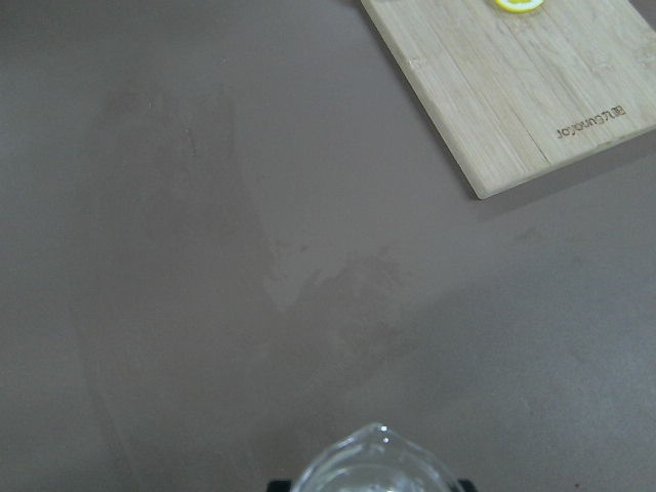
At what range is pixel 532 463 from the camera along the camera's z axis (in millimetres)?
339

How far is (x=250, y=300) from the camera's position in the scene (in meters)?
0.383

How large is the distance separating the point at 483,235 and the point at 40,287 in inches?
14.55

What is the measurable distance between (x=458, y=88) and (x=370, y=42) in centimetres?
10.7

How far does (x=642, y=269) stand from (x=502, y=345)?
138mm

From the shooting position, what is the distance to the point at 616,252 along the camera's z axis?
1.296 feet

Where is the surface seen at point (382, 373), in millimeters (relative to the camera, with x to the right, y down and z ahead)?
(41, 99, 362)

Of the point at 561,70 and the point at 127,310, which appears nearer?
the point at 127,310

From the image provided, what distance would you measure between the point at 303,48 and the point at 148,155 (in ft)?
0.609

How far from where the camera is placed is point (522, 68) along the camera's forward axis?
0.441 metres

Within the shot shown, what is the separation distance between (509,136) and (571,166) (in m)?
0.064

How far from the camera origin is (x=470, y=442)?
13.55 inches

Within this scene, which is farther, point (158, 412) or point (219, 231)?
point (219, 231)

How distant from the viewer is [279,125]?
0.442 m

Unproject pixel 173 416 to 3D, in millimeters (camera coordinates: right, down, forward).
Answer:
(-115, 128, 352)

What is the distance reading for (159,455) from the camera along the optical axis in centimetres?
34.2

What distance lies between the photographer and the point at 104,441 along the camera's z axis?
13.61 inches

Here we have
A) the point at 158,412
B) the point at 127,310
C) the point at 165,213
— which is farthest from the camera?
the point at 165,213

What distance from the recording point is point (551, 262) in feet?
1.287

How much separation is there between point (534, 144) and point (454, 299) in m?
0.156

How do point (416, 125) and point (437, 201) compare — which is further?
point (416, 125)

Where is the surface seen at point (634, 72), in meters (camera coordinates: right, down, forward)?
(0.284, -0.160, 0.439)

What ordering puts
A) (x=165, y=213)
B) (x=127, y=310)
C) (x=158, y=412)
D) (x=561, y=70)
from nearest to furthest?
(x=158, y=412) → (x=127, y=310) → (x=165, y=213) → (x=561, y=70)
